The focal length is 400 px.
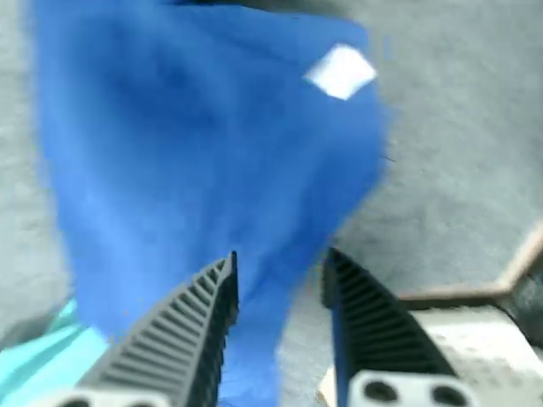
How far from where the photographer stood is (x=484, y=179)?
203 millimetres

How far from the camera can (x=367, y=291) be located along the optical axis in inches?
4.24

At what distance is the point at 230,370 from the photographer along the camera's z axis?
24.6cm

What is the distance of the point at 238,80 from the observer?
0.647ft

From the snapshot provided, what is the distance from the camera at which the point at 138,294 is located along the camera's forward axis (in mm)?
239

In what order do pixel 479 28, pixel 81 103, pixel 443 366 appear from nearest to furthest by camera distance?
pixel 443 366, pixel 479 28, pixel 81 103

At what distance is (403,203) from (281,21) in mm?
110

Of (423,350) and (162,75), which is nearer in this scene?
(423,350)

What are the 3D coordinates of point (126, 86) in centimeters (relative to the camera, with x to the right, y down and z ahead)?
(-7.5, -6.1, 20.7)

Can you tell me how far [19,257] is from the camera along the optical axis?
242 millimetres

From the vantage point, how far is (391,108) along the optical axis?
0.199 metres

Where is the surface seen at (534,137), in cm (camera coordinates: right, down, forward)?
(12.8, -3.2, 19.7)

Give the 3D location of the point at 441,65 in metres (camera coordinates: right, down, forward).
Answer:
(0.081, -0.066, 0.192)

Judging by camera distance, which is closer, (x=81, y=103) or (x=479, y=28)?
(x=479, y=28)

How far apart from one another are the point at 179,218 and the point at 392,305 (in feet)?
0.485

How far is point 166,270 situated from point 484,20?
0.207 m

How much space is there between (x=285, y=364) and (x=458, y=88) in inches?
7.08

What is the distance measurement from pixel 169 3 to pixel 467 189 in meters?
0.174

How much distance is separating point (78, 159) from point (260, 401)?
0.180 meters

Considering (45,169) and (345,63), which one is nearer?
(345,63)

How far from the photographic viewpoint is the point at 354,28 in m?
0.190

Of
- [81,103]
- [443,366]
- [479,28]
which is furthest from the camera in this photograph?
[81,103]

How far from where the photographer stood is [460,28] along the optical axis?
0.188 m
